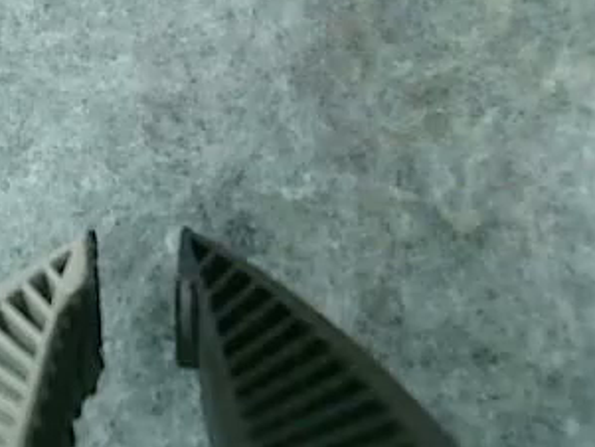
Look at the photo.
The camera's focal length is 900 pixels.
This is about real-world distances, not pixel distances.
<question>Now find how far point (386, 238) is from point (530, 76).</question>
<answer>Roughly 3.6 cm.</answer>
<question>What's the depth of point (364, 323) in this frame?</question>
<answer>I'd say 14.8 cm.</answer>
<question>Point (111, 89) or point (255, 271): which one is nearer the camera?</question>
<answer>Point (255, 271) is nearer.</answer>
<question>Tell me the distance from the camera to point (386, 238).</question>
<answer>Roughly 14.9 cm from the viewpoint.</answer>
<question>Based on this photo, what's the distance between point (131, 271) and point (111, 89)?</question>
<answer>Best guess: 3.0 cm.</answer>
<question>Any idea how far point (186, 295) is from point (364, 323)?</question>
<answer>Roughly 3.7 cm in a straight line.</answer>
